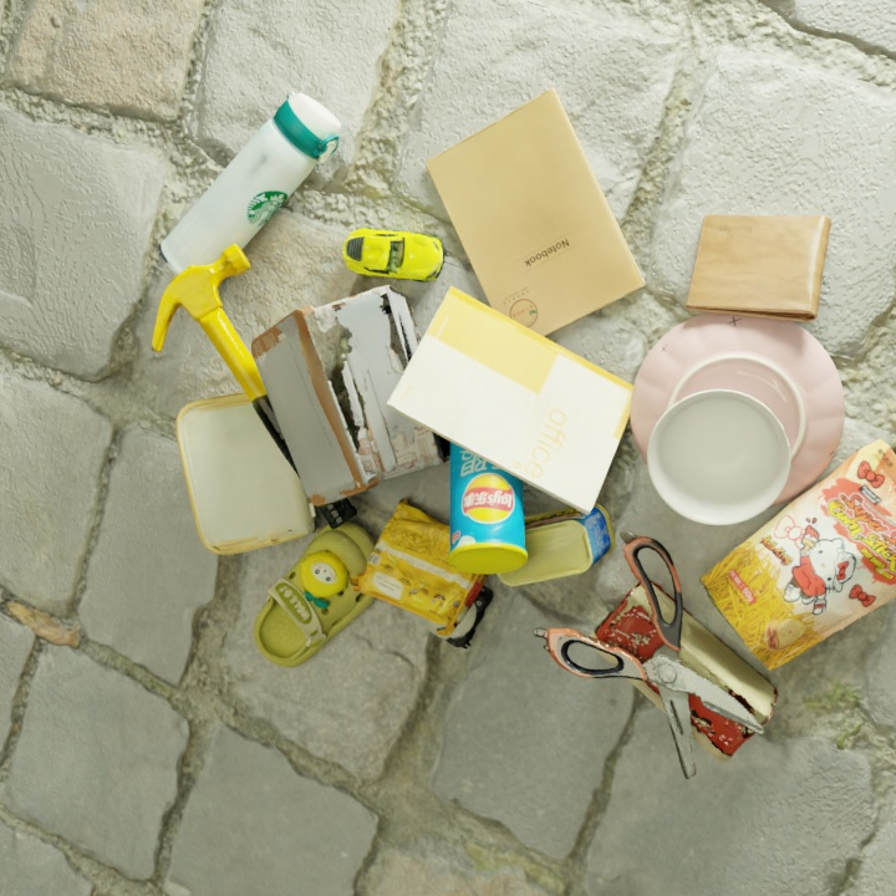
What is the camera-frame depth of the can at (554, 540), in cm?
109.1
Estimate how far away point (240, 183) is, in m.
1.121
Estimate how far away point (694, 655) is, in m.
1.019
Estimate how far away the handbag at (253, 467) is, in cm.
120.0
